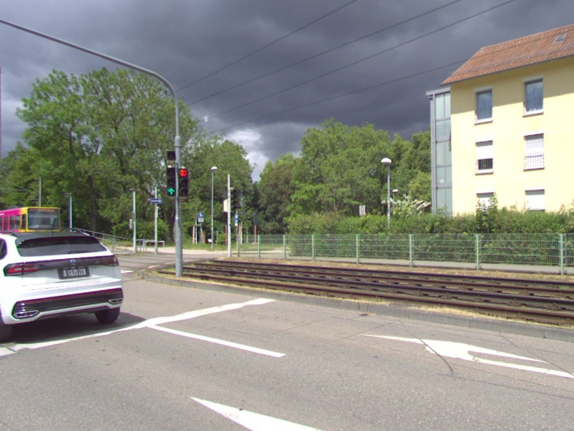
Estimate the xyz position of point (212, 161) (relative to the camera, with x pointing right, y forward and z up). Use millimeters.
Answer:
(-9210, 62393, 6553)

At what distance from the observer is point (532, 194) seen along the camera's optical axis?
906 inches

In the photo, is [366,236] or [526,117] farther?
[526,117]

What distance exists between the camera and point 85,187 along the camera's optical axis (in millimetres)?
53789

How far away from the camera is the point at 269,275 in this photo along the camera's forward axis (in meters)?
17.3

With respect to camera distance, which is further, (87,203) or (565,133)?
(87,203)

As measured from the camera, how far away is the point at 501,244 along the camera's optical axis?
16.4 meters

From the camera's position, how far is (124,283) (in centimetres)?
666

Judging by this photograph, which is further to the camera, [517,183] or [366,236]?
[517,183]

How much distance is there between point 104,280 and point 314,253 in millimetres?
17367

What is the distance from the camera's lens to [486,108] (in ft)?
81.5

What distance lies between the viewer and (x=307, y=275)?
16.1 metres

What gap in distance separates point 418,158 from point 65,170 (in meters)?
43.6

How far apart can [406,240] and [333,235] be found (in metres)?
4.08

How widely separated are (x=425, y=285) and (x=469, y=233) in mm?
5387

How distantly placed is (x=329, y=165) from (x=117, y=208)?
40.6 m

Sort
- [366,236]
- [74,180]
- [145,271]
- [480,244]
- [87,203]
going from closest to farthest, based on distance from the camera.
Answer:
[145,271], [480,244], [366,236], [74,180], [87,203]

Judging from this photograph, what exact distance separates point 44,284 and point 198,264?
16553 millimetres

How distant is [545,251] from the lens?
15381mm

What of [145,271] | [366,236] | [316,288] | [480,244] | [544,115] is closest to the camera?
[145,271]

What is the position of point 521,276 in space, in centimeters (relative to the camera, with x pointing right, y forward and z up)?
(654, 1321, -166)

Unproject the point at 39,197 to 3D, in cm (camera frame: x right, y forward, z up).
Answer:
(-2766, 5714, 197)

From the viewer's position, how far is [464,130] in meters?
25.4
